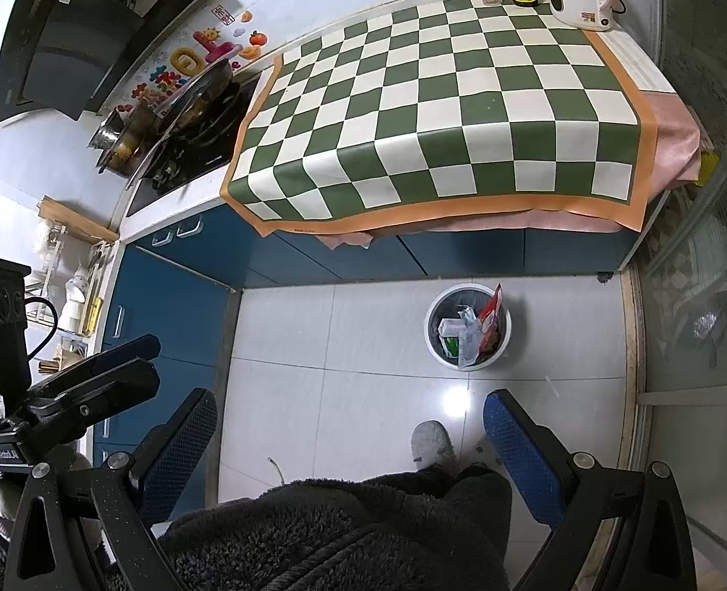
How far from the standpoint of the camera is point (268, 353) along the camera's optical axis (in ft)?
4.81

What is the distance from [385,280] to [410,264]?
0.23 m

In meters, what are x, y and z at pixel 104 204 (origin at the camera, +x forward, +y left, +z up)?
(0.999, 1.088, 0.396)

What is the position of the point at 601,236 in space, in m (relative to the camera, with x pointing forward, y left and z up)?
(0.667, -0.626, 0.156)

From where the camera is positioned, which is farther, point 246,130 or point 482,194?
point 246,130

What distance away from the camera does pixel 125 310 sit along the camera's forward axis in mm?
1013

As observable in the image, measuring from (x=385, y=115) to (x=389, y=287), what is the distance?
33.48 inches

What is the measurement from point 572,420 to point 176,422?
3.866ft

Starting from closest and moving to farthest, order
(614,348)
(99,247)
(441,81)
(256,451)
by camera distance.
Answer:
(441,81), (614,348), (99,247), (256,451)

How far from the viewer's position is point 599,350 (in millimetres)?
906

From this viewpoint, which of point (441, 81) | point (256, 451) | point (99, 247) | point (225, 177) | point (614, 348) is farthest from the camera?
point (256, 451)

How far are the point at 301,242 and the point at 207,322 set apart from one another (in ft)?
2.65

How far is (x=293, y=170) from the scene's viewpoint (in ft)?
1.92

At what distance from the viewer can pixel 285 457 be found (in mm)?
1269

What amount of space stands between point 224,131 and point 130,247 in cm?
65.4

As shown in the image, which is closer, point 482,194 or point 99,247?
point 482,194

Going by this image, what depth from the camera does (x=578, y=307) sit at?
3.218 feet

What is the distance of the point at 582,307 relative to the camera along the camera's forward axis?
38.45 inches

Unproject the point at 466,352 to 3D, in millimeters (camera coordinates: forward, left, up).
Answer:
(849, -284, -157)

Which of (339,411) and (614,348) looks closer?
(614,348)

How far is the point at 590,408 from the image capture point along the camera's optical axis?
2.830 feet

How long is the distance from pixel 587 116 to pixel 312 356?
4.184ft

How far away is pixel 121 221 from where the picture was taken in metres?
1.05
